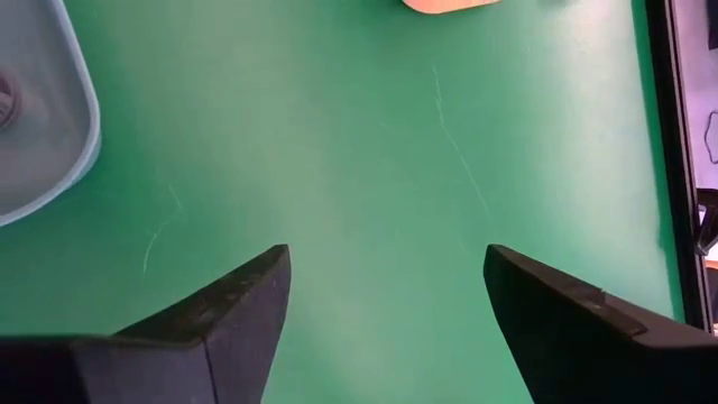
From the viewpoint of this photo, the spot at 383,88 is 26.3 cm away.
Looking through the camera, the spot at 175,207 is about 21.0 cm away.
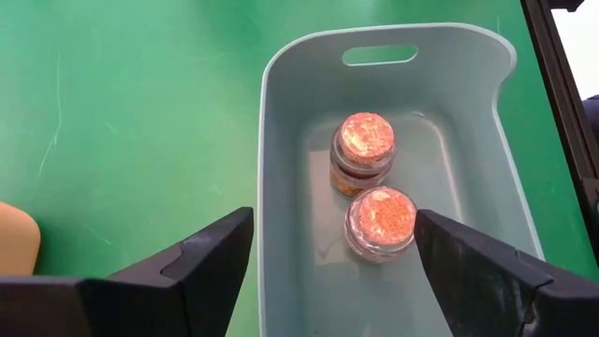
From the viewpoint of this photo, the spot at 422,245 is 10.2 cm away.
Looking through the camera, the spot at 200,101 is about 26.2 cm away.
